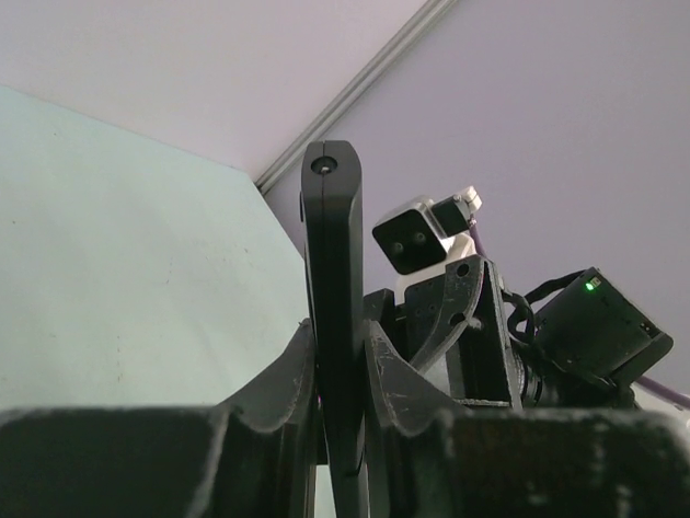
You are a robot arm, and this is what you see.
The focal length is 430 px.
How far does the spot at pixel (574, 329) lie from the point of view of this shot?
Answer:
Roughly 25.6 cm from the viewpoint.
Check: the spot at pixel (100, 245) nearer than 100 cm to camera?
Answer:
yes
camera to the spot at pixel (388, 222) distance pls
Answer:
It's roughly 28.5 cm from the lens.
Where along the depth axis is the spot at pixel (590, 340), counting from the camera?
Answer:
25.2 cm from the camera.
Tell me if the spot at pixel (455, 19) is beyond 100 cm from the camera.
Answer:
no
